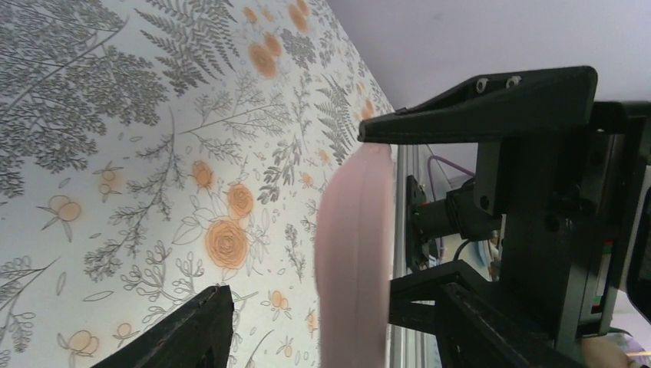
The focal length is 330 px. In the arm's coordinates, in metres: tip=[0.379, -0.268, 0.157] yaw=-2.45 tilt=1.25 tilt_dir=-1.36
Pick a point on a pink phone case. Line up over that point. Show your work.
Pink phone case: at (353, 241)
Going straight down, the gripper lands at: (105, 341)
Error right in the image: about -0.030 m, after correcting for the viewing angle (in raw pixels, the point is right of the landing spot)
Error up in the image: about 0.003 m
Image right, in the arm's axes = (cos(yaw), sin(yaw)) = (cos(-2.45), sin(-2.45)) = (-0.770, -0.638)
Image up, in the arm's axes = (-sin(yaw), cos(yaw)) = (0.638, -0.770)
Move = error right * image right + error up * image up = -0.030 * (-0.770, -0.638) + 0.003 * (0.638, -0.770) = (0.025, 0.017) m
Target = tip + move = (0.379, -0.268) + (0.025, 0.017) = (0.404, -0.251) m
Length of the move = sqrt(0.025^2 + 0.017^2) = 0.030 m
Lined up already (within 0.02 m)? 0.030 >= 0.02, so no
